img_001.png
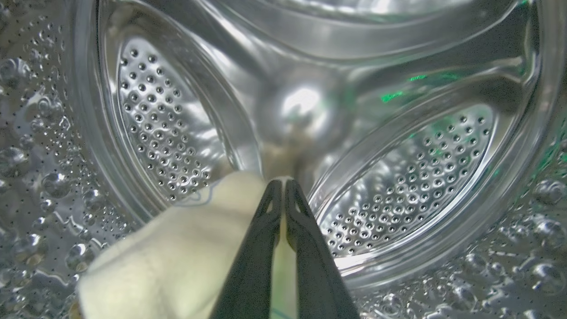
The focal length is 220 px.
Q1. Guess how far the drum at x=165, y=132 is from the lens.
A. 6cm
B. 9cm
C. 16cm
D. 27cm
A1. D. 27cm

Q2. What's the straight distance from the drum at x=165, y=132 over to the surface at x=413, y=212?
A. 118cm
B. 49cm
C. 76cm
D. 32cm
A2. D. 32cm

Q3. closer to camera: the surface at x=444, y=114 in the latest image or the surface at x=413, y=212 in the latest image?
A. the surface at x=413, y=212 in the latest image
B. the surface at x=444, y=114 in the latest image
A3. B. the surface at x=444, y=114 in the latest image

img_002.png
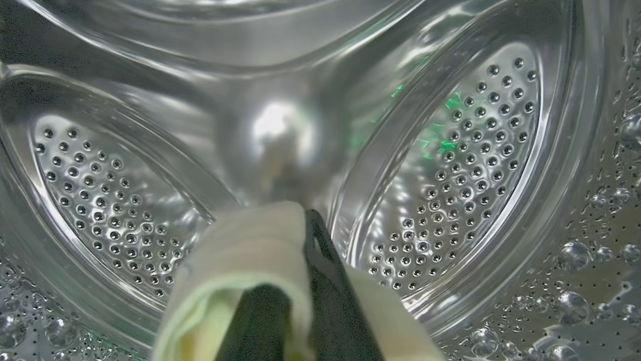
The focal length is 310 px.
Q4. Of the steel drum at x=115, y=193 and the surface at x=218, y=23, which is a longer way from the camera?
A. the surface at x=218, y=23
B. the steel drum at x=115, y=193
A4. B. the steel drum at x=115, y=193

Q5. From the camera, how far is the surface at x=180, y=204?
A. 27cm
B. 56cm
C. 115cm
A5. A. 27cm

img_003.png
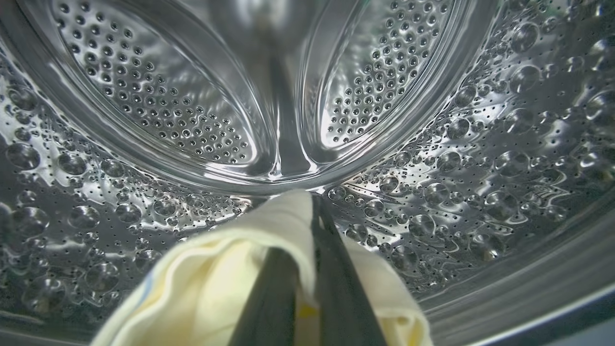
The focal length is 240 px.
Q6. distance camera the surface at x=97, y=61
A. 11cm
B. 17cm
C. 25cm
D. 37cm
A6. C. 25cm

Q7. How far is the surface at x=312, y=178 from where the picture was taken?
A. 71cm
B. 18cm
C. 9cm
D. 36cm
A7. D. 36cm

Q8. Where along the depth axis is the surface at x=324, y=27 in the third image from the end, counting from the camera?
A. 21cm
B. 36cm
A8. A. 21cm

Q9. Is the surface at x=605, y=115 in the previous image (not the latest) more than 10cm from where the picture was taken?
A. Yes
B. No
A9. A. Yes

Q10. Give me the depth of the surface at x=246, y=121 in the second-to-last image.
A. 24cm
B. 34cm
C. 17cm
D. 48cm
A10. A. 24cm

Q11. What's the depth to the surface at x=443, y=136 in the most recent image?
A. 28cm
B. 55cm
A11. A. 28cm

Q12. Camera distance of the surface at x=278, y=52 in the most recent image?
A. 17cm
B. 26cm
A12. B. 26cm

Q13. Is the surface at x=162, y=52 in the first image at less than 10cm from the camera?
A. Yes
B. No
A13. B. No

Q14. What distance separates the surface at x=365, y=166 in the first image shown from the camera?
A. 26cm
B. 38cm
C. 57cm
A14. A. 26cm

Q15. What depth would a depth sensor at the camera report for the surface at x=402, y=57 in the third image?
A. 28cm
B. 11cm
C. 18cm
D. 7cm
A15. A. 28cm

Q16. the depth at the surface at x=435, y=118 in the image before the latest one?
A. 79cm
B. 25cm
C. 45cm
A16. B. 25cm

